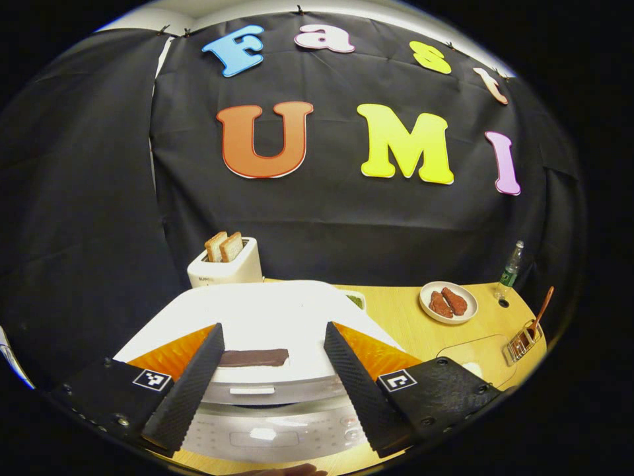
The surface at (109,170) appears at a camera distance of 0.367 meters.
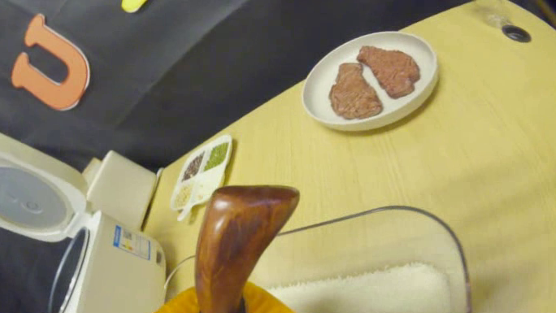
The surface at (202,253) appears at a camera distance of 0.084 meters.
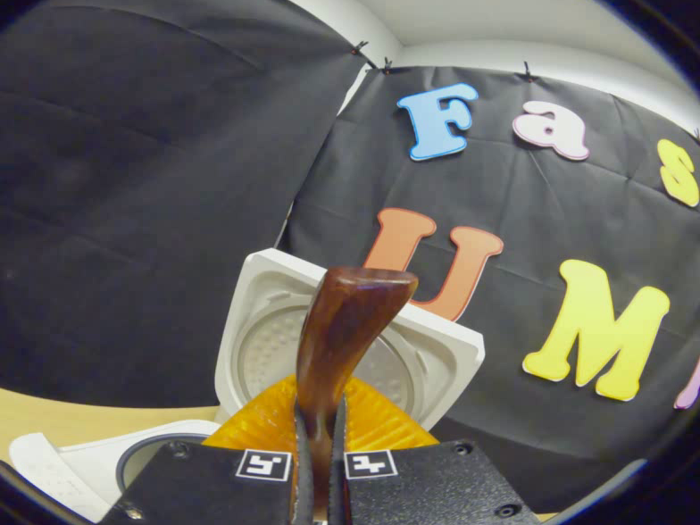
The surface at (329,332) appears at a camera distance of 0.088 meters.
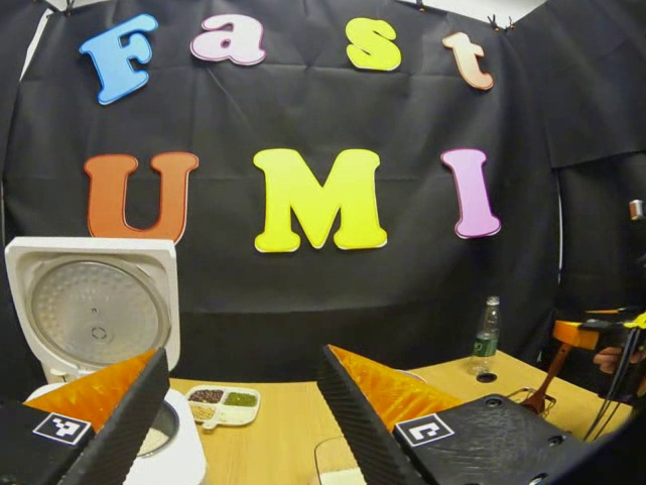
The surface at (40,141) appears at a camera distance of 0.585 meters.
